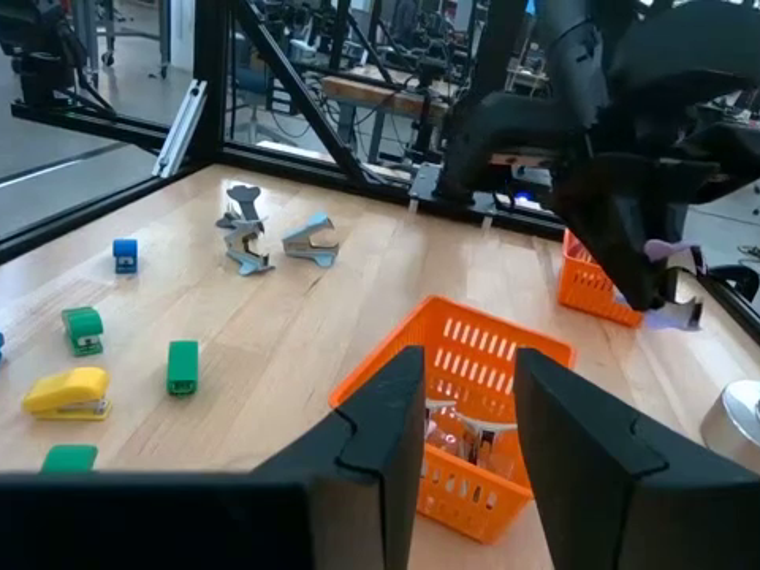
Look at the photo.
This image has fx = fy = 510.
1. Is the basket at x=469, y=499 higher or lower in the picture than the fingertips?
lower
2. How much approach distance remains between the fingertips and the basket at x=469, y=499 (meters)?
0.101
